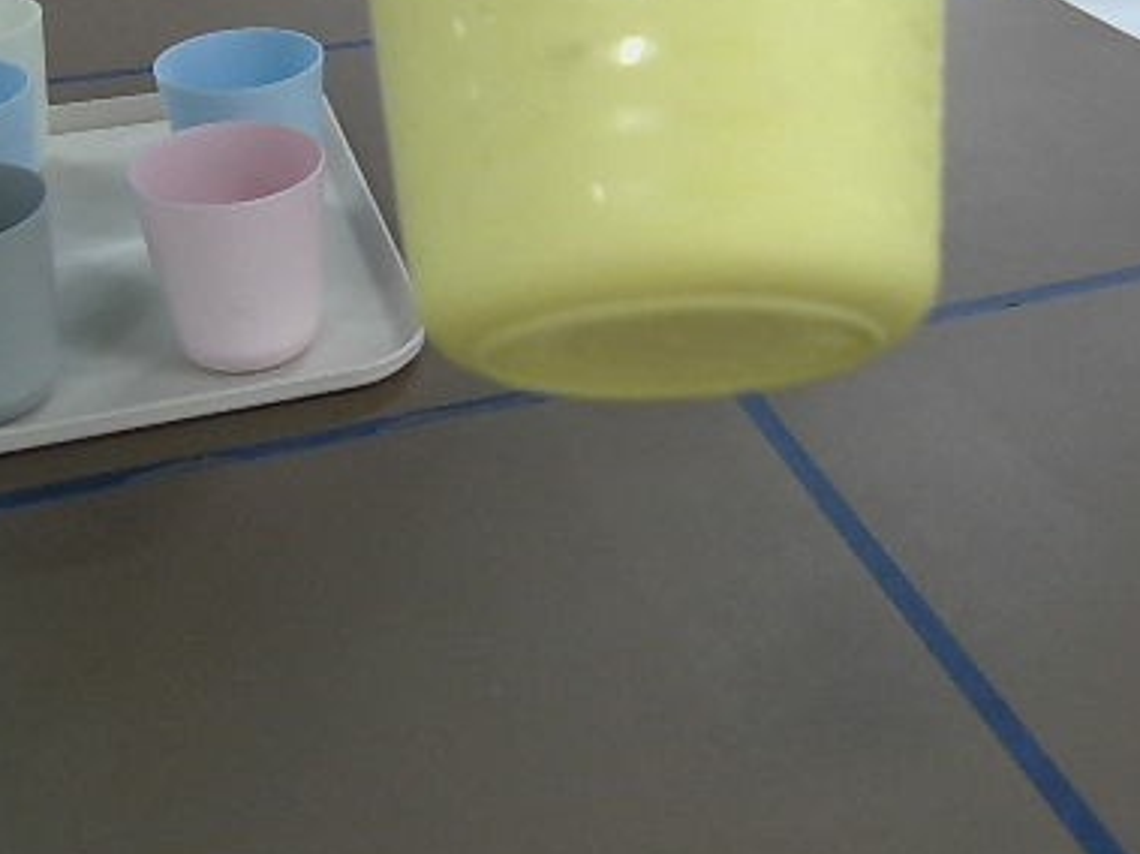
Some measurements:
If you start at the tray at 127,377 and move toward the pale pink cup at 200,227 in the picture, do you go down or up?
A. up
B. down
A
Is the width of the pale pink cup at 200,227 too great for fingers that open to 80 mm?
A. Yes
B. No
B
